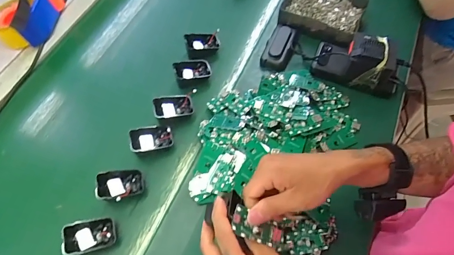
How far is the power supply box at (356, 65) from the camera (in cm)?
58.7
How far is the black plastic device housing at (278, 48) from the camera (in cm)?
63.3
